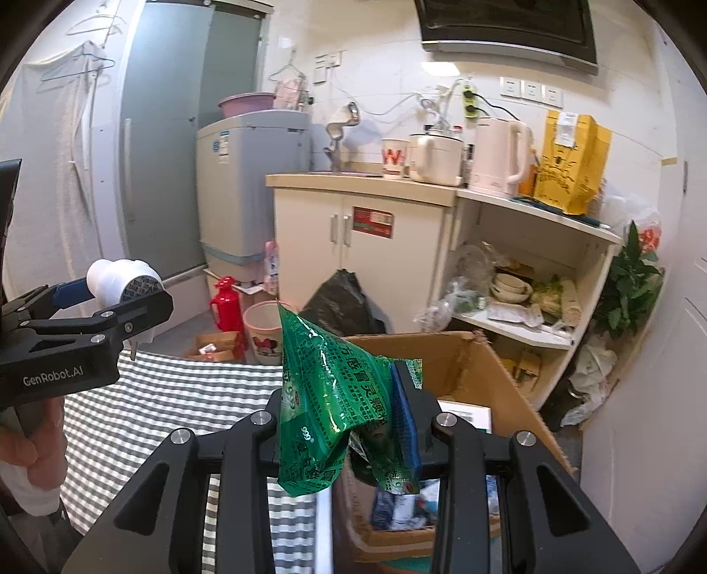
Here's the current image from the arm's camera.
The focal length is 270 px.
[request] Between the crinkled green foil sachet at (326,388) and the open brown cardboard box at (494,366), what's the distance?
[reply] 13.6 inches.
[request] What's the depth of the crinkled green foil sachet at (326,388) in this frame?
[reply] 3.2 inches.
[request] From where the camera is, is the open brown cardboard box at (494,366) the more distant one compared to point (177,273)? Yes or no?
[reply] No.
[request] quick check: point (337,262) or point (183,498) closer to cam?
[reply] Point (183,498).
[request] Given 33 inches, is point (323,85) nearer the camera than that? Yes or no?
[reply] No.
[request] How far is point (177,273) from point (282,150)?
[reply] 34.9 inches.
